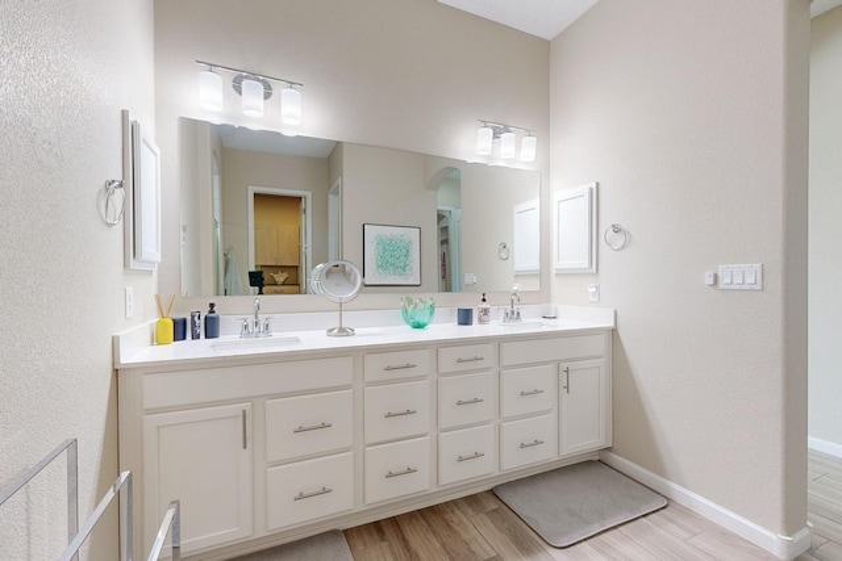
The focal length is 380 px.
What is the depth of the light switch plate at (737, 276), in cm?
169.6
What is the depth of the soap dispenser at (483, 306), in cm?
247.9
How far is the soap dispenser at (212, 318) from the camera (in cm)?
184.8
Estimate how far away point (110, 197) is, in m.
1.276
